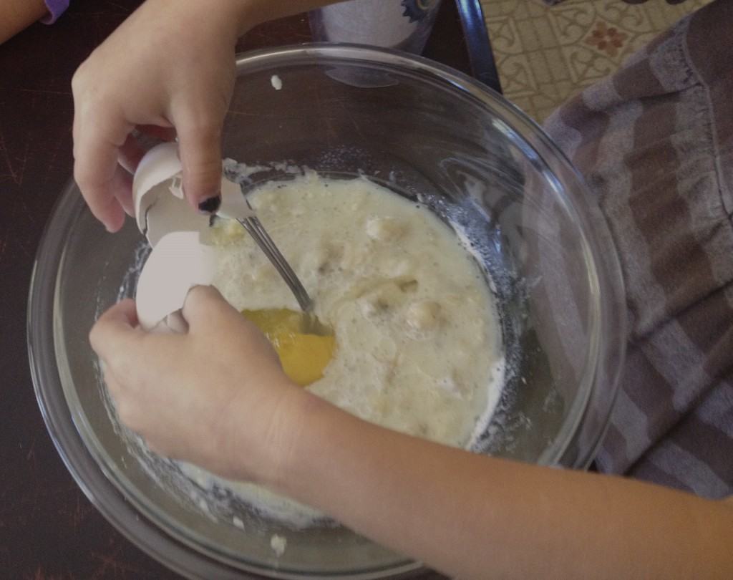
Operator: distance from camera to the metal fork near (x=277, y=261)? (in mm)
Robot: 478 mm
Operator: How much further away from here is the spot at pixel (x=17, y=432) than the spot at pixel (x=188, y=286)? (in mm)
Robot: 74 mm
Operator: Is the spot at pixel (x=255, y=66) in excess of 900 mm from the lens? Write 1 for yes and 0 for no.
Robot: 0
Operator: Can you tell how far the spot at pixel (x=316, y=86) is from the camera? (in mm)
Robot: 511 mm
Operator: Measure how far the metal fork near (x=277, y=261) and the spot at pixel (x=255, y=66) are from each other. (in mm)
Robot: 100 mm
